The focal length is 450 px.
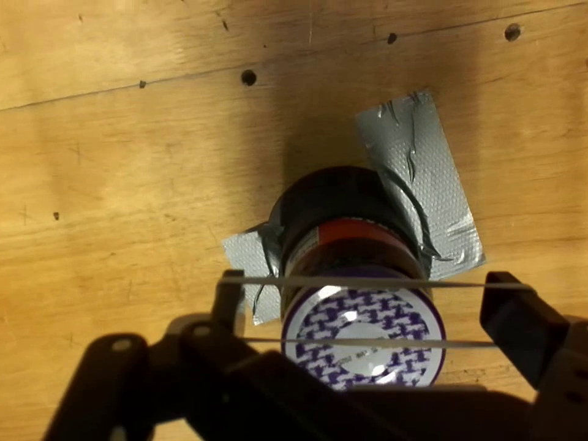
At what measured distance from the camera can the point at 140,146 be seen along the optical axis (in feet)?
0.990

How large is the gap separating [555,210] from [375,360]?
192mm

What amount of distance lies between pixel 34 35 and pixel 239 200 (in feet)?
0.552

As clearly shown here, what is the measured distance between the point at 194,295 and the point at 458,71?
0.769ft

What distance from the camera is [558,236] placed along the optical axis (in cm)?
30.6

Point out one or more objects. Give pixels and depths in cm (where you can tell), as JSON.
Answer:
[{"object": "rubber band", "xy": [353, 282]}, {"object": "lid", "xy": [365, 324], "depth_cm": 17.9}]

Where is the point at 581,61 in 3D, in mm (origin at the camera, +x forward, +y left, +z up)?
(275, -172, 95)

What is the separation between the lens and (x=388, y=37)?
276 mm

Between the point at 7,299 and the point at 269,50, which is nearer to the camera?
the point at 269,50

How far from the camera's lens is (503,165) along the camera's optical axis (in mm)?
294

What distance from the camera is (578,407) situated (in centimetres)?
8.3

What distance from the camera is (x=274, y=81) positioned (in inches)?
11.26

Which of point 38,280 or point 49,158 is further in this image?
point 38,280

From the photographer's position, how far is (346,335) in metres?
0.182

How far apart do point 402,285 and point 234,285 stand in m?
0.070

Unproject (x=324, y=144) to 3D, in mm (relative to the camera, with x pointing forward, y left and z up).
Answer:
(296, -20, 50)

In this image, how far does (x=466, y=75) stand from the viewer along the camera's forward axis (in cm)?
28.0
